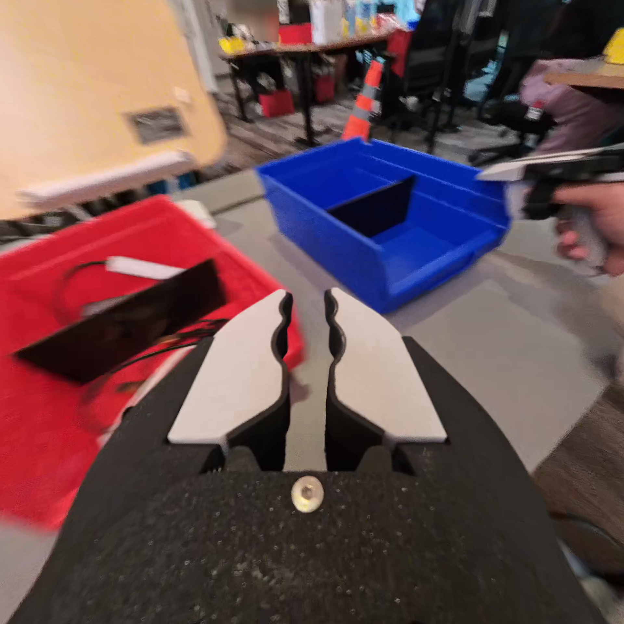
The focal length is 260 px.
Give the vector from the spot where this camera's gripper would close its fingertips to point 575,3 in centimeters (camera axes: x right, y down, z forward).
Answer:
(128.8, -149.9, 113.7)

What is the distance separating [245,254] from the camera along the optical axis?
0.43 meters

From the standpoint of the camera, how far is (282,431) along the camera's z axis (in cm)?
7.6

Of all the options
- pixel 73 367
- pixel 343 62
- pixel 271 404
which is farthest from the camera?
pixel 343 62

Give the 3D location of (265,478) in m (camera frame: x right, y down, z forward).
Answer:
(-0.009, 0.033, 0.051)

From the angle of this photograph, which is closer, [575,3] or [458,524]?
[458,524]

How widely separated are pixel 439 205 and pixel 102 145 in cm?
47.3

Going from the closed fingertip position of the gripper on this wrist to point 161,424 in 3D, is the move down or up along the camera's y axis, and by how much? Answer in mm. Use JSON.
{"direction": "down", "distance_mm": 38}

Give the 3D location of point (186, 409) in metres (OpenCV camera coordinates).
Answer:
(-0.033, 0.026, 0.069)

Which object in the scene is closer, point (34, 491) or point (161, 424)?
point (161, 424)

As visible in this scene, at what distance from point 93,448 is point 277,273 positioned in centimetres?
27.7

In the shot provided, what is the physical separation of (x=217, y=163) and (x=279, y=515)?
254.3 centimetres

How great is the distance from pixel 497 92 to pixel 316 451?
7.899ft

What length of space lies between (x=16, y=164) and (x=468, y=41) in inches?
138.43

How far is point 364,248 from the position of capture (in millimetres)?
252

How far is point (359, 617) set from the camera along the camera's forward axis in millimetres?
36

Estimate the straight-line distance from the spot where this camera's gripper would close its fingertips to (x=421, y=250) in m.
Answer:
0.31

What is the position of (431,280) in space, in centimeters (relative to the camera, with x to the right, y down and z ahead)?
(13.5, -3.5, 29.6)

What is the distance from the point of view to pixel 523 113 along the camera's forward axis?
5.113 feet

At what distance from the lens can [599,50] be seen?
1.31 meters

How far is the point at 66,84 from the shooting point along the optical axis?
32.5 centimetres

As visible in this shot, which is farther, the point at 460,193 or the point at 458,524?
the point at 460,193

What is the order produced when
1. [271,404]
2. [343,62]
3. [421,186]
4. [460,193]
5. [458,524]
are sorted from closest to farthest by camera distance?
1. [458,524]
2. [271,404]
3. [460,193]
4. [421,186]
5. [343,62]

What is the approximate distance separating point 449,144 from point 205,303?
10.134 feet

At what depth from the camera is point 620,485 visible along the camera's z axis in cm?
71.4

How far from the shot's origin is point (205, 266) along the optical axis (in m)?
0.29

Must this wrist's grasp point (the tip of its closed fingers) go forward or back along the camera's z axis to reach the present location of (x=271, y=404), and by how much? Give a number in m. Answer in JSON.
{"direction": "back", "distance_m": 0.073}
